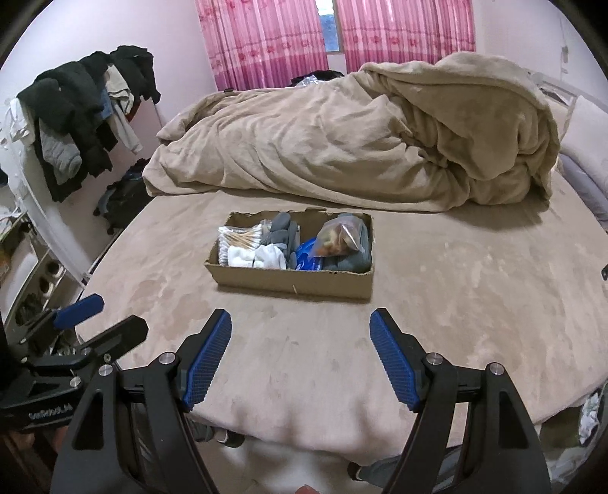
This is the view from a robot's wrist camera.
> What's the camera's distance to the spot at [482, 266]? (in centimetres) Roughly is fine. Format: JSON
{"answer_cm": 33}
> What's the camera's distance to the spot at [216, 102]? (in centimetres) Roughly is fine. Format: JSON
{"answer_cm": 69}
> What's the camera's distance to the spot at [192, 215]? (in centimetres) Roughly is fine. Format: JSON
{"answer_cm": 56}
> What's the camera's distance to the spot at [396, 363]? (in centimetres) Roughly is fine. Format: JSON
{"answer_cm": 8}
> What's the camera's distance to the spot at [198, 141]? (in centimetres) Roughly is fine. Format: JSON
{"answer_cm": 57}
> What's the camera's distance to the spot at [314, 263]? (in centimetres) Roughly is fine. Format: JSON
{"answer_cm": 34}
